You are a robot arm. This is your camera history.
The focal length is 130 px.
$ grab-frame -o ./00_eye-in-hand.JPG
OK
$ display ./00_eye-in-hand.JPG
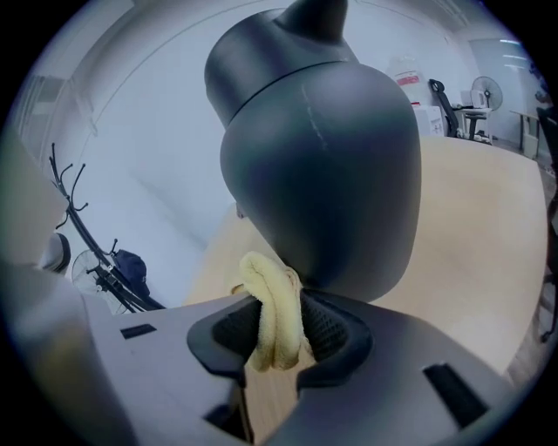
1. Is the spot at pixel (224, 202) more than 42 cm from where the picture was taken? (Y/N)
Y
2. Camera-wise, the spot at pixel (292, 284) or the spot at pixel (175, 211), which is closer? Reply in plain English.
When the spot at pixel (292, 284) and the spot at pixel (175, 211) are compared by distance to the camera, the closer is the spot at pixel (292, 284).
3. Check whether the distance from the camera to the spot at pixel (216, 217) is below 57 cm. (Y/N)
N
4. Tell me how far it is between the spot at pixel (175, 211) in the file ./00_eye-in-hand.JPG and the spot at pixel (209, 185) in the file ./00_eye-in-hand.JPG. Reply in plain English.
Straight-line distance, the spot at pixel (175, 211) in the file ./00_eye-in-hand.JPG to the spot at pixel (209, 185) in the file ./00_eye-in-hand.JPG: 36.2 cm.
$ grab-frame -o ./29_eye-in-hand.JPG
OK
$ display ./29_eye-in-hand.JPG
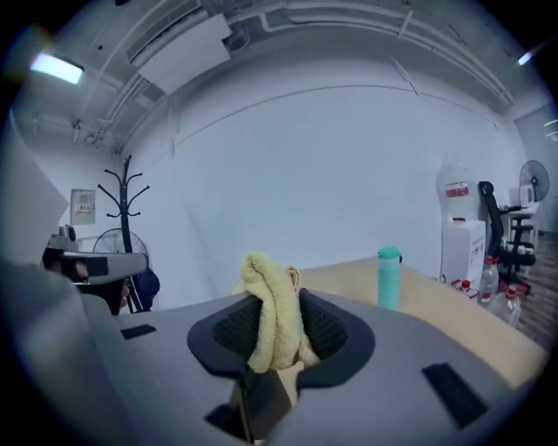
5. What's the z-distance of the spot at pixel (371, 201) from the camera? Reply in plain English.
The spot at pixel (371, 201) has a depth from the camera of 78.8 cm.
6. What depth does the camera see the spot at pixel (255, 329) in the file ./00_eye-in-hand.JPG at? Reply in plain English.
Judging by eye, the spot at pixel (255, 329) in the file ./00_eye-in-hand.JPG is 8.5 cm from the camera.
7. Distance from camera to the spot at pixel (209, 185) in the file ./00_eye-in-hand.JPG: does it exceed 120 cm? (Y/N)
N
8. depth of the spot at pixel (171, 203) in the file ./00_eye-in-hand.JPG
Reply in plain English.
The estimated depth of the spot at pixel (171, 203) in the file ./00_eye-in-hand.JPG from the camera is 81.7 cm.
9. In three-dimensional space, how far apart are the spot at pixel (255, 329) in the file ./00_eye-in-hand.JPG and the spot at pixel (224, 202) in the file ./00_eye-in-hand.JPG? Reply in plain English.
The Euclidean distance from the spot at pixel (255, 329) in the file ./00_eye-in-hand.JPG to the spot at pixel (224, 202) in the file ./00_eye-in-hand.JPG measures 93.7 cm.
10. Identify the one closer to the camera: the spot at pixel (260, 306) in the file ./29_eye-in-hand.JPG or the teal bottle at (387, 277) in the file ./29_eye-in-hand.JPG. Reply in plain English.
Looking at the spot at pixel (260, 306) in the file ./29_eye-in-hand.JPG and the teal bottle at (387, 277) in the file ./29_eye-in-hand.JPG, the camera sits closer to the spot at pixel (260, 306) in the file ./29_eye-in-hand.JPG.
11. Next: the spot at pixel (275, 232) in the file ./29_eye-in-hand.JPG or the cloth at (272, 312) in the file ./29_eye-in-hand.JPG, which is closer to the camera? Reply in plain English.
Of the spot at pixel (275, 232) in the file ./29_eye-in-hand.JPG and the cloth at (272, 312) in the file ./29_eye-in-hand.JPG, the one in front from the camera's view is the cloth at (272, 312) in the file ./29_eye-in-hand.JPG.
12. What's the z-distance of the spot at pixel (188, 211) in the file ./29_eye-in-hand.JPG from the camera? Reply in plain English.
The camera is separated from the spot at pixel (188, 211) in the file ./29_eye-in-hand.JPG by 107.3 cm.
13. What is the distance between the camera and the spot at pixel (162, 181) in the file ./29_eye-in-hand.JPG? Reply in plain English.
The range from the camera to the spot at pixel (162, 181) in the file ./29_eye-in-hand.JPG is 113.4 cm.
